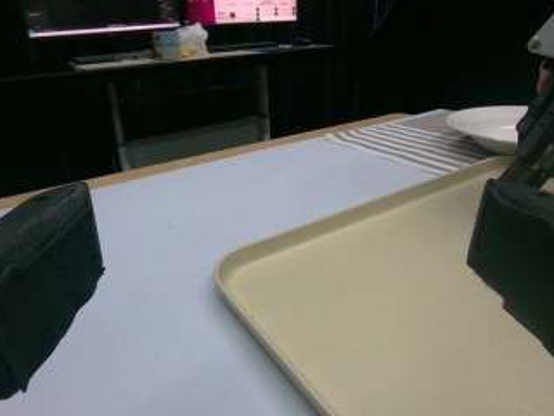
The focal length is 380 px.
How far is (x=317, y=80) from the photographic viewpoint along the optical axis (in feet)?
6.505

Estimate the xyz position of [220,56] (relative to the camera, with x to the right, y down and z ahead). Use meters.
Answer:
(-0.200, -0.534, 1.313)

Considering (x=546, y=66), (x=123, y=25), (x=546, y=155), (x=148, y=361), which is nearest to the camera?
(x=148, y=361)

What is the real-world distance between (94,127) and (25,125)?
26.7 centimetres

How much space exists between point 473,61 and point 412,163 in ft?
2.104

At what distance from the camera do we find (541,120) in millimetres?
302

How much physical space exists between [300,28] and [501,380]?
6.438ft

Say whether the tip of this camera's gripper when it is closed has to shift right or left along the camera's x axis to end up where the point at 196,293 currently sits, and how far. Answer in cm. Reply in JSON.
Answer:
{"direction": "left", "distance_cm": 6.1}

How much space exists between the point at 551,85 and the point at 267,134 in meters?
1.627

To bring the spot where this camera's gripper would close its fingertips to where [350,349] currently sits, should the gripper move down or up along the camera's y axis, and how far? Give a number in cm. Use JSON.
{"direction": "down", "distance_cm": 7.6}

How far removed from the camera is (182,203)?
0.396 m

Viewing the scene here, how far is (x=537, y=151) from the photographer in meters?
0.306

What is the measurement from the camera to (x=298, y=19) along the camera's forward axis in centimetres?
186.6

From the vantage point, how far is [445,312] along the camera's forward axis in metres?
0.233

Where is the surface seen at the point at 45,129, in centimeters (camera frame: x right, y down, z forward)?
(-98.1, -33.4, 153.7)

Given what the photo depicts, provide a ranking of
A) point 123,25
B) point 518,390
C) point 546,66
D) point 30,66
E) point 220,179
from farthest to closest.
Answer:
point 123,25
point 30,66
point 220,179
point 546,66
point 518,390

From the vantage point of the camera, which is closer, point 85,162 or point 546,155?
point 546,155

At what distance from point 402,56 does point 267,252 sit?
1183 mm

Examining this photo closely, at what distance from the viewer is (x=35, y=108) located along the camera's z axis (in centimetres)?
149.7

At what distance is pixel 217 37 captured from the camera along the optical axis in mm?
1724

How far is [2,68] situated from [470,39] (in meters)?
1.506

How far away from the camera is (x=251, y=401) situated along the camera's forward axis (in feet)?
0.604

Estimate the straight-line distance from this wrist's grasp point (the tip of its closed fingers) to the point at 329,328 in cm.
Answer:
13.5

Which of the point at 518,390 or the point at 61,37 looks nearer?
the point at 518,390

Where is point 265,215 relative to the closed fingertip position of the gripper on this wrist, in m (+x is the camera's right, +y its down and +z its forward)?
(-0.016, 0.005, 0.253)

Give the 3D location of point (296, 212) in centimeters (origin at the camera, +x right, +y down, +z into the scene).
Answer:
(1.9, 0.4, 36.8)

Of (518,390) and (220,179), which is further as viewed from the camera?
(220,179)
